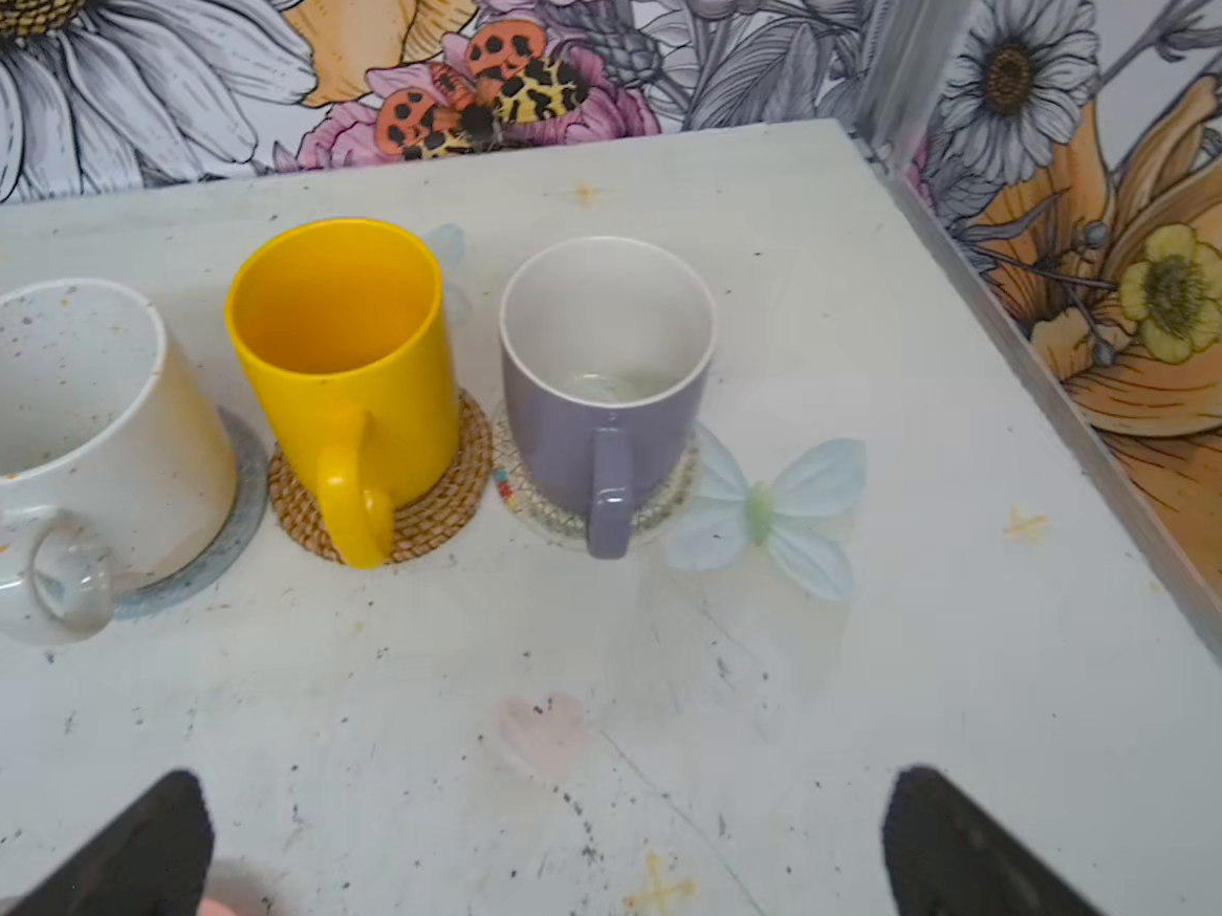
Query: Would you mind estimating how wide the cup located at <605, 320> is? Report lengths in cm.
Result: 7.5 cm
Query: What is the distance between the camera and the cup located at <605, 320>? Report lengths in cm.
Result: 33.0 cm
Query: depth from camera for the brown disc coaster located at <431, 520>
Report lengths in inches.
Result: 12.8 in
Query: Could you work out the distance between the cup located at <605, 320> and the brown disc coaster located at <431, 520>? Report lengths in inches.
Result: 4.7 in
